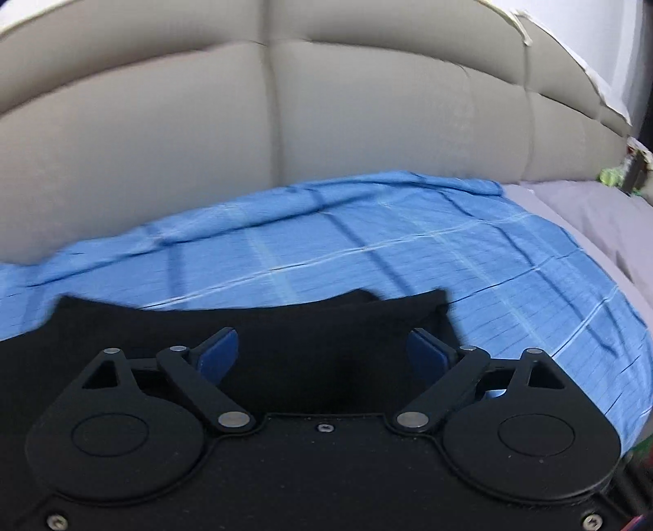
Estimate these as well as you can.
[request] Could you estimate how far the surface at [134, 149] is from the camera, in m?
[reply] 0.317 meters
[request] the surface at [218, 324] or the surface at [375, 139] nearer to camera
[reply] the surface at [218, 324]
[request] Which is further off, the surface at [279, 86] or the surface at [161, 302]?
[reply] the surface at [279, 86]
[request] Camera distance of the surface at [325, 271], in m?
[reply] 0.320 meters
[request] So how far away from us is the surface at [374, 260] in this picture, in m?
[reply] 0.337 meters
